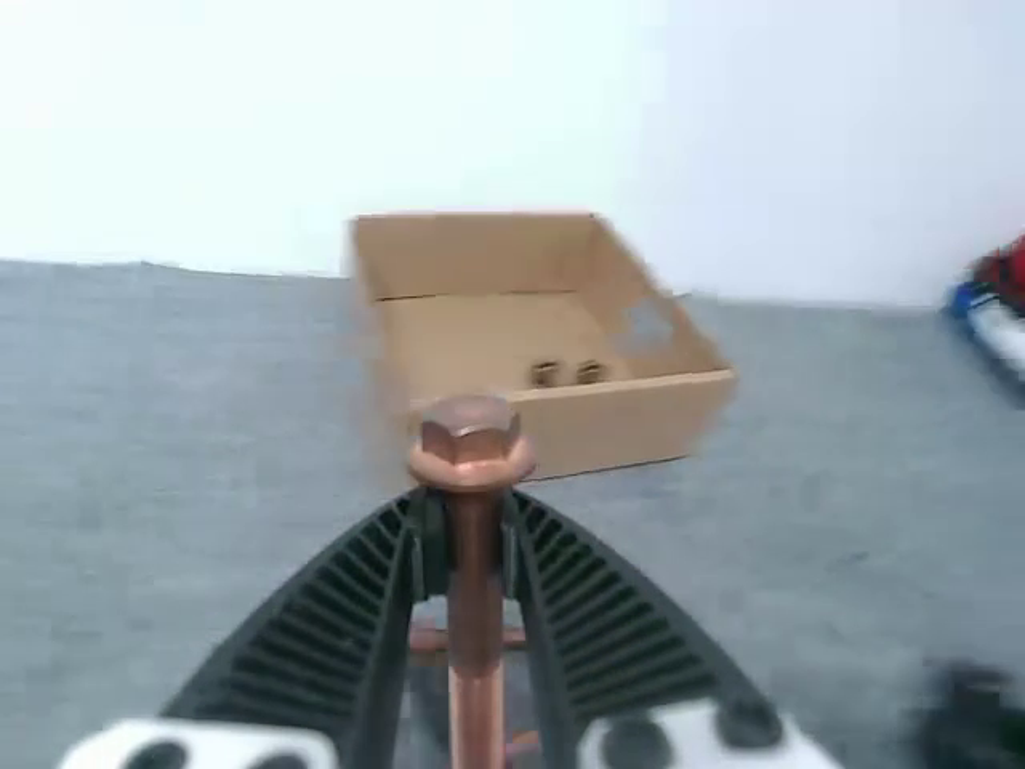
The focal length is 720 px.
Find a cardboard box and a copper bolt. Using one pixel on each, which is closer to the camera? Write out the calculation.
Cardboard box: at (474, 297), depth ≈ 53.9 cm
Copper bolt: at (471, 452), depth ≈ 11.3 cm
Depths: 11.3 < 53.9
Closer: copper bolt
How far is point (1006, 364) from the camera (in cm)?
61.2
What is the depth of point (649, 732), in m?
0.073
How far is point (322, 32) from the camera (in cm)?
42.2
